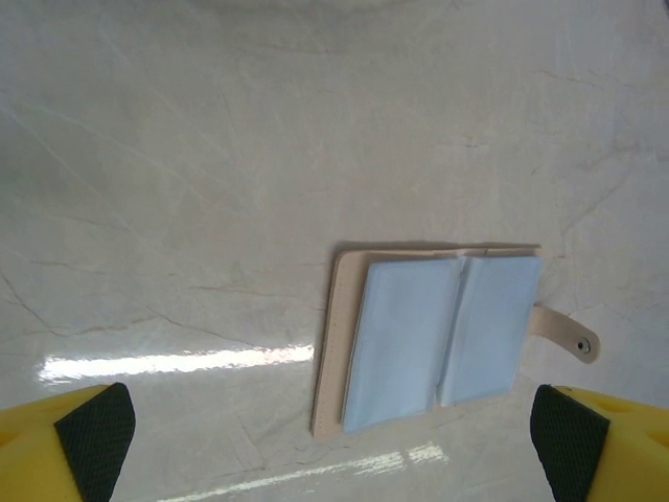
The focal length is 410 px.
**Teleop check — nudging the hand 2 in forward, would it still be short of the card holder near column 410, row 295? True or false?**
true

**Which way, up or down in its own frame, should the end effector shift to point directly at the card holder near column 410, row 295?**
down

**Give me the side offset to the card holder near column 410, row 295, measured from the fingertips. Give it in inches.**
right 1.7 in

